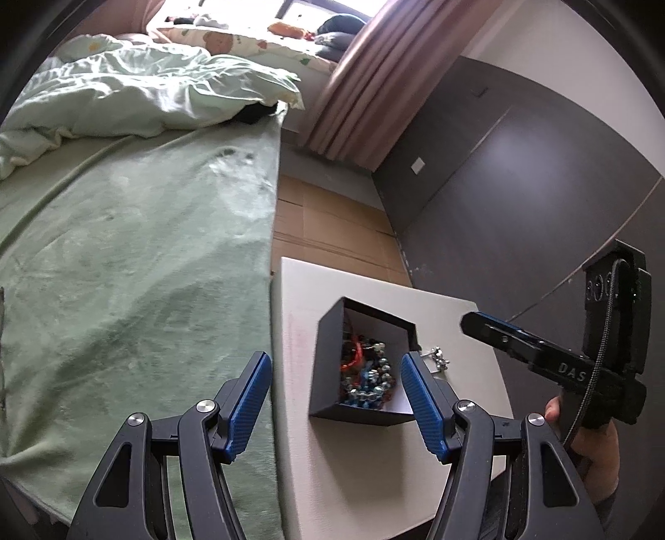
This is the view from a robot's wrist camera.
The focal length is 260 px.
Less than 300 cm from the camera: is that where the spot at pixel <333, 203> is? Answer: yes
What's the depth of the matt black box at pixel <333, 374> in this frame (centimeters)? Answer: about 21.9 cm
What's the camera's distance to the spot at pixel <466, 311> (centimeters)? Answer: about 48.6 cm
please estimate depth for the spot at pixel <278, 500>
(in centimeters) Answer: about 17.0 cm
